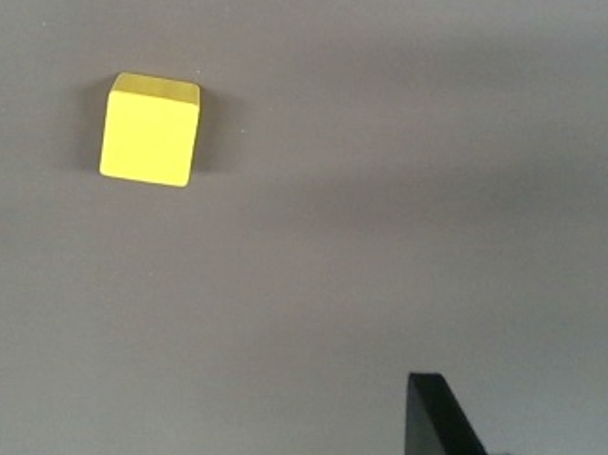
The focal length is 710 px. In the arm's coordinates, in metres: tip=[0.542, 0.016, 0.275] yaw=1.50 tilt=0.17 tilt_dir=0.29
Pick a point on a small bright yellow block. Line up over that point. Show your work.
Small bright yellow block: at (153, 113)
Going straight down, the gripper lands at: (203, 110)
Error right in the picture ≈ -0.027 m
Error up in the picture ≈ 0.011 m
Picture right, in the arm's axes = (cos(yaw), sin(yaw)) = (cos(1.50), sin(1.50)) = (0.071, 0.997)
Picture up, in the arm's axes = (-sin(yaw), cos(yaw)) = (-0.997, 0.071)
Move = error right * picture right + error up * picture up = -0.027 * (0.071, 0.997) + 0.011 * (-0.997, 0.071) = (-0.013, -0.026) m
Target = tip + move = (0.542, 0.016) + (-0.013, -0.026) = (0.529, -0.010) m
Length of the move = sqrt((-0.013)^2 + (-0.026)^2) = 0.029 m
Lined up before the move (within 0.02 m)? 0.029 >= 0.02, so no
